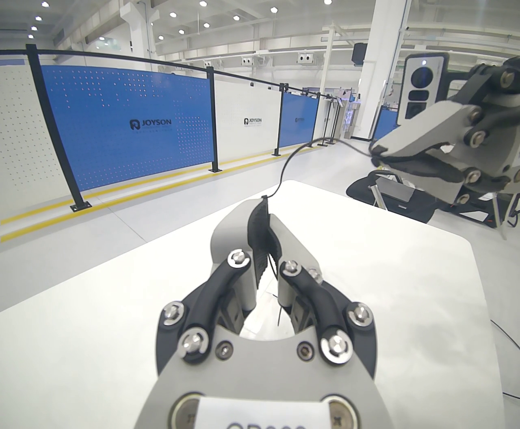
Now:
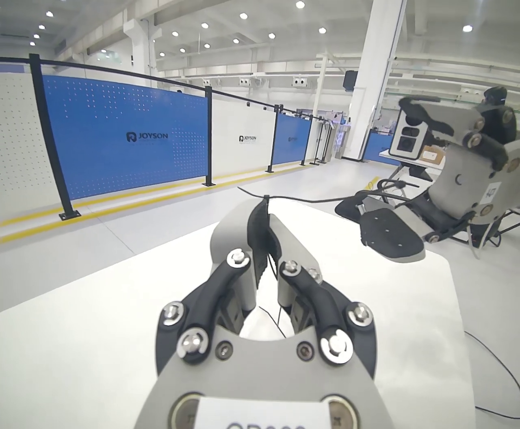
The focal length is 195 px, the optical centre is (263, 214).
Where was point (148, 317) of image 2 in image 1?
[155, 306]
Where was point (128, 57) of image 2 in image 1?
[127, 43]
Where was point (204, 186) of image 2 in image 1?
[210, 172]
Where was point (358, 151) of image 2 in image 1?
[369, 130]
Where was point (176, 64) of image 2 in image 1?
[175, 47]
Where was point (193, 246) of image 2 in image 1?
[199, 233]
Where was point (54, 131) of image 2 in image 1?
[57, 123]
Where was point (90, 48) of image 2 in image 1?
[89, 36]
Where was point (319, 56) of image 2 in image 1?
[325, 29]
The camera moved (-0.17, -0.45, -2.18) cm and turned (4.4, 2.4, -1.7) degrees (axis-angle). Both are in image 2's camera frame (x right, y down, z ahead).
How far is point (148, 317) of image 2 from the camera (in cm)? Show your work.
Same point in image 1: (155, 306)
Lens distortion: too large to triangulate
Depth: about 28.4 cm
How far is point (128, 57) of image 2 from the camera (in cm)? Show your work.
Same point in image 1: (127, 43)
Lens distortion: too large to triangulate
Depth: about 436.5 cm
